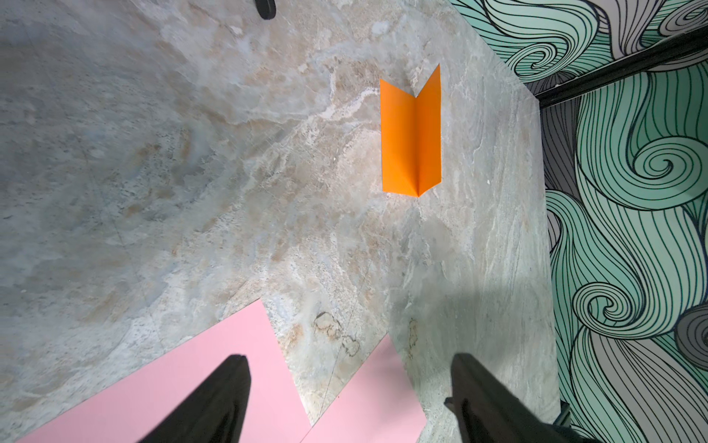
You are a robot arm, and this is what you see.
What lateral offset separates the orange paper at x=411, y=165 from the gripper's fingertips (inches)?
Right by 3.0 in.

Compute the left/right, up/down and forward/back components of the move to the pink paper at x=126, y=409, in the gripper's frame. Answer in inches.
Left by 5.0 in, down by 2.5 in and forward by 0.8 in.

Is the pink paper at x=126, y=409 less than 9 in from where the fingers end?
Yes.

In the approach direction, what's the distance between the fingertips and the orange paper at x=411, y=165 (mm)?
Roughly 236 mm.

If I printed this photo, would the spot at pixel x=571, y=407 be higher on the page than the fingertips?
No.

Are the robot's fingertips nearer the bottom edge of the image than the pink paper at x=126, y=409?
No.

